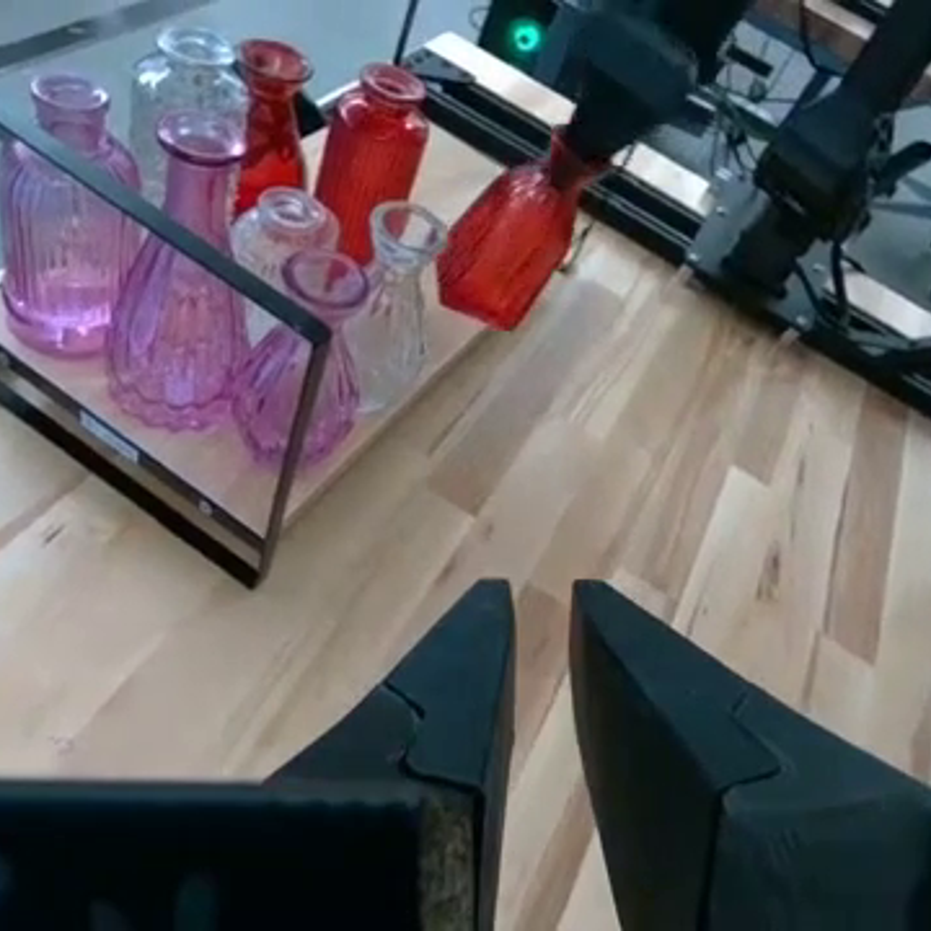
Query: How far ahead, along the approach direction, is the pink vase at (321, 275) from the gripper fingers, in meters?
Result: 0.260 meters
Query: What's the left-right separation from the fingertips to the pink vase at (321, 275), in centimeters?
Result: left: 7.4 centimeters
